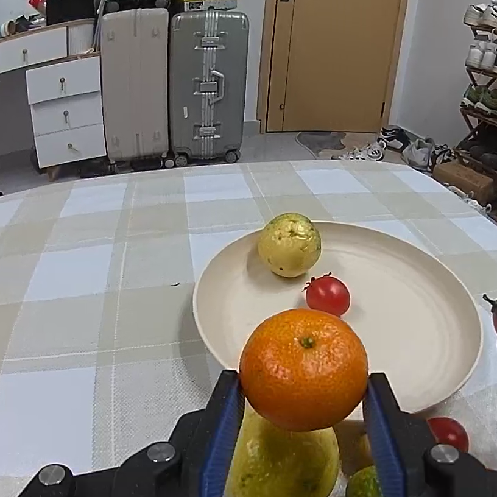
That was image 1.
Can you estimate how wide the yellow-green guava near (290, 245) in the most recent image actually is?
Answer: 1.9 inches
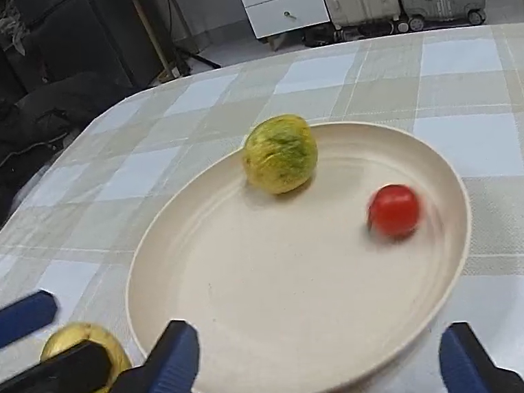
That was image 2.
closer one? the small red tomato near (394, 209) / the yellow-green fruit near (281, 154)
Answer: The small red tomato
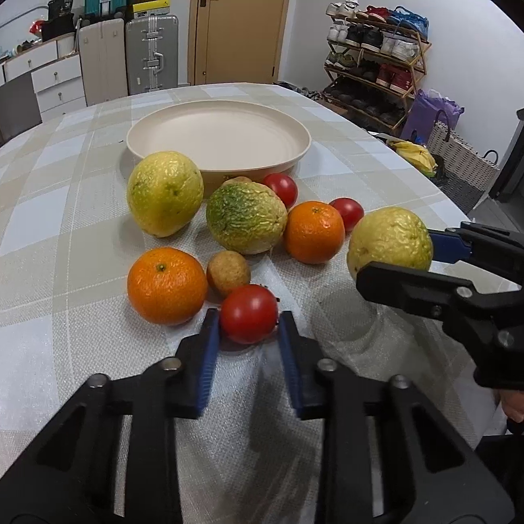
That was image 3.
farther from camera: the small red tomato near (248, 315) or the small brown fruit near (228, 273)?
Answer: The small brown fruit
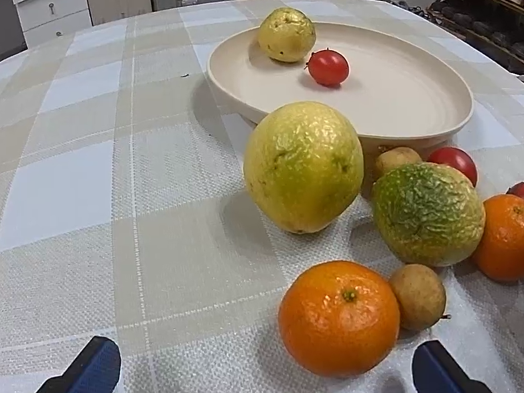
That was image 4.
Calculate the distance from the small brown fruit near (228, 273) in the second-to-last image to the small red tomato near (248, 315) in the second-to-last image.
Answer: 1.1 inches
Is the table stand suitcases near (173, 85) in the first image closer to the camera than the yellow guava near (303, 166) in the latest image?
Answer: No
